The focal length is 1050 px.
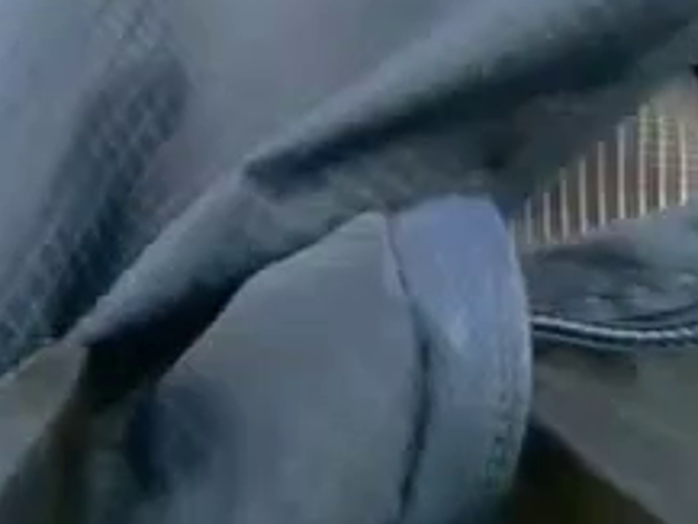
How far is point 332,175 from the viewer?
116 millimetres

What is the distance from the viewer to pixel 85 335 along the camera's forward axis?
10.4 cm

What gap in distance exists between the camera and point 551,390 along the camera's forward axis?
0.305 ft

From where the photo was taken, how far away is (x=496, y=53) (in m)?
0.121

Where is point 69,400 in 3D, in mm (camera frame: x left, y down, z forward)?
(24, 12, 87)

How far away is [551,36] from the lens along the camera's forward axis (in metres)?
0.122

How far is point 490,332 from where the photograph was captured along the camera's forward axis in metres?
0.087

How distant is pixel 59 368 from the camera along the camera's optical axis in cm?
9.2

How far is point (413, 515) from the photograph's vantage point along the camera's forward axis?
0.273 feet

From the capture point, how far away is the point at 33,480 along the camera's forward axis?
0.076 metres
